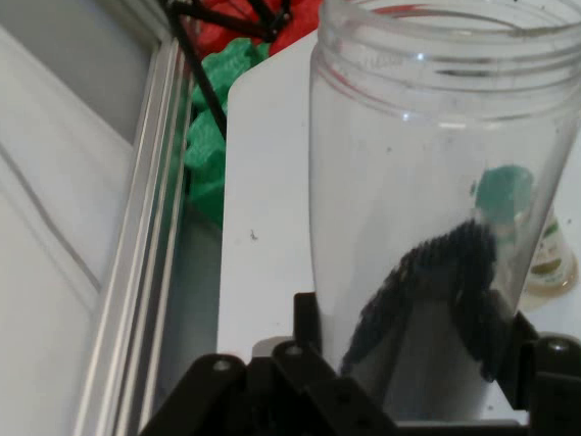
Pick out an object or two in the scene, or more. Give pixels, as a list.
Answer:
- jar (448, 278)

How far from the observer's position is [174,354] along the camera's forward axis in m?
0.808

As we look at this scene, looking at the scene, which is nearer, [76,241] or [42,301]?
[42,301]

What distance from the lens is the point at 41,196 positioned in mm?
739

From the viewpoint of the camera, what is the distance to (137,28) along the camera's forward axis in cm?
108.7

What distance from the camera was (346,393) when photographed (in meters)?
0.114

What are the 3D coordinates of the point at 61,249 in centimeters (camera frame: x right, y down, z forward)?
(-26.9, 3.7, 72.9)

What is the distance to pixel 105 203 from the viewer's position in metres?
0.833

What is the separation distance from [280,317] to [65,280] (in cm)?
31.0

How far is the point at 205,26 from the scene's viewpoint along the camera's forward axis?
43.67 inches

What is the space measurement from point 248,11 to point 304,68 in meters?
0.351

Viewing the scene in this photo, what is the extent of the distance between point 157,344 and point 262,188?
0.703 ft

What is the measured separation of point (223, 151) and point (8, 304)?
1.133ft

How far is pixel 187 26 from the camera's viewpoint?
1118 millimetres

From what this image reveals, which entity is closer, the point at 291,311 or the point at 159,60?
the point at 291,311

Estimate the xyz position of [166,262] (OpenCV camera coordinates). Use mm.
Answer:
(-155, 56, 771)

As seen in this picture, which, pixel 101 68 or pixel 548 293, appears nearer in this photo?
pixel 548 293

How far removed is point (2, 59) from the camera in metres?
0.772
